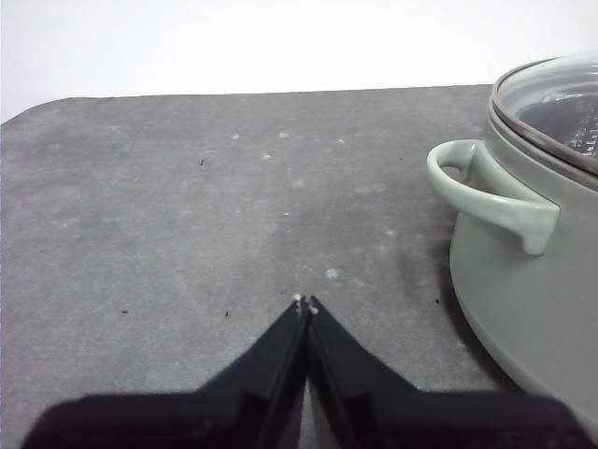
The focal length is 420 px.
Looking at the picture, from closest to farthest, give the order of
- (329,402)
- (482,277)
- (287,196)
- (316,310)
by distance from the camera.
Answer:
1. (329,402)
2. (316,310)
3. (482,277)
4. (287,196)

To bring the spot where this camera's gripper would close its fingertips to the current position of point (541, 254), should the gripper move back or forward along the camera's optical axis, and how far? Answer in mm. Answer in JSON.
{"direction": "forward", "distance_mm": 49}

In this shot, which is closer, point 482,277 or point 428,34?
point 482,277

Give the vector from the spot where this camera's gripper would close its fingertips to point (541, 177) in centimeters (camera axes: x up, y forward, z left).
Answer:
(4.7, 4.3, -9.7)

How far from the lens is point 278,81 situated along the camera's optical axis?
727 mm

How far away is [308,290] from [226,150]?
27.9cm

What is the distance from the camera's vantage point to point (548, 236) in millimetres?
174

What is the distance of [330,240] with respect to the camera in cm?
36.4

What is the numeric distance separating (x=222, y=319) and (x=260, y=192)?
178mm

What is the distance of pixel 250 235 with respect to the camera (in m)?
0.375

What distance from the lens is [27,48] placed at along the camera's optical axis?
2.234ft

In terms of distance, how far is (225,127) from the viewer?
59.8 cm

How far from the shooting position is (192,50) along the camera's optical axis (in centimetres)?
69.5

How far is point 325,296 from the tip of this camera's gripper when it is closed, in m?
0.177

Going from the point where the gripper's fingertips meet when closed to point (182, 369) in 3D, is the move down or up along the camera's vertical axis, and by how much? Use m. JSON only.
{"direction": "down", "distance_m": 0.061}

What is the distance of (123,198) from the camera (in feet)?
1.437

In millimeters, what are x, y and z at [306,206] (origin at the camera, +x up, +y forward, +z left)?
(18, 413, 0)

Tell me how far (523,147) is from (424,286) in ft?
0.481

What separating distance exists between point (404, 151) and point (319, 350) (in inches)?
17.42

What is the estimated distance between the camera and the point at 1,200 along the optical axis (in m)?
0.444

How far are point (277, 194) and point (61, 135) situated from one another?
368 millimetres

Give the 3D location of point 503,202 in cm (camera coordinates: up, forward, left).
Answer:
(0.9, 17.7, -8.2)

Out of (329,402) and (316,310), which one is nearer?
(329,402)

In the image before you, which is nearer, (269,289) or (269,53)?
(269,289)

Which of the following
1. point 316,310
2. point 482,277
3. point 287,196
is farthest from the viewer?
point 287,196

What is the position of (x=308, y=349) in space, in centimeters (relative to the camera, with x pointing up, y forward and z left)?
(-3.3, 11.1, -0.1)

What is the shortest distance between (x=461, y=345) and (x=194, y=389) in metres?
0.163
